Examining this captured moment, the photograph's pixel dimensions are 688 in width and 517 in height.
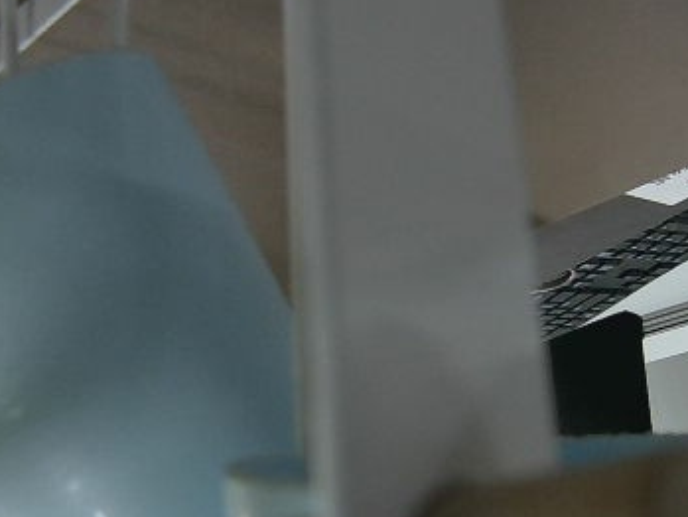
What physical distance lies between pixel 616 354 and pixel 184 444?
0.360 metres

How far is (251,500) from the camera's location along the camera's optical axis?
10.7 centimetres

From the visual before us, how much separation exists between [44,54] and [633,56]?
186mm

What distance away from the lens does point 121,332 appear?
141 millimetres

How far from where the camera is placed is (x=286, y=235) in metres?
0.421

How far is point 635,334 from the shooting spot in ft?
1.506

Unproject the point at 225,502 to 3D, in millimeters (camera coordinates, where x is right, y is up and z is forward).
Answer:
(-18, -38, 143)

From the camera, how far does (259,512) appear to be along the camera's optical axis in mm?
105

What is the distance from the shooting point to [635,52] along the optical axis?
300mm

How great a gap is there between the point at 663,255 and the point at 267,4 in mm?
526

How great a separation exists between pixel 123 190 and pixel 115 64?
0.022 m

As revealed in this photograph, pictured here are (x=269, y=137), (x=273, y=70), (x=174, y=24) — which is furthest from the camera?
(x=269, y=137)

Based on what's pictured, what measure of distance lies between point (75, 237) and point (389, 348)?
0.095 meters

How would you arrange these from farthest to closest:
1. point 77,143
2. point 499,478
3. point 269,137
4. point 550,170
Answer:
point 550,170, point 269,137, point 77,143, point 499,478

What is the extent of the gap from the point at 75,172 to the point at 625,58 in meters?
0.216

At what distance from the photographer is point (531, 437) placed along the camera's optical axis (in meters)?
0.059

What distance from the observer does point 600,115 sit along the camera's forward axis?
1.101 ft

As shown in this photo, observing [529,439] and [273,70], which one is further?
[273,70]

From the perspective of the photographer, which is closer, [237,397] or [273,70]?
[237,397]

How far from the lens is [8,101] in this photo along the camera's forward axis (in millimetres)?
138

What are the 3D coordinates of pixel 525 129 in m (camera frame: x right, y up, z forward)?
(0.069, 0.049, 0.344)

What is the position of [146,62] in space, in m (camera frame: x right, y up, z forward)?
(-0.033, 0.033, 0.161)

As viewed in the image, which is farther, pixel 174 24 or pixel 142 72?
pixel 174 24
